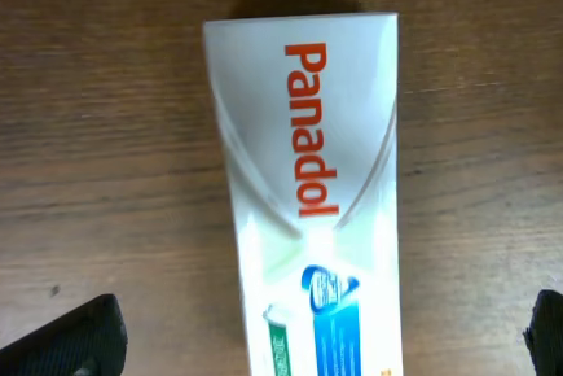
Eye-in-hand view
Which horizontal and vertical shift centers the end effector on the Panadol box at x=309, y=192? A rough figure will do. left by 5 millimeters, then up by 13 millimeters
